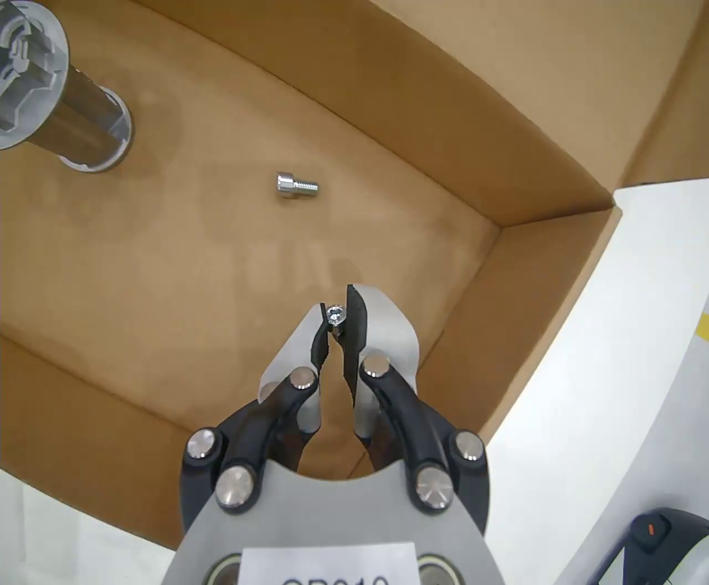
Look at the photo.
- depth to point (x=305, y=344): 98 millimetres
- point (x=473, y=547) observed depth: 47 millimetres
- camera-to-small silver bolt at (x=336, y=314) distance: 119 millimetres
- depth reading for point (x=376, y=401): 82 millimetres
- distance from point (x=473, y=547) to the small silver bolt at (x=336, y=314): 86 millimetres
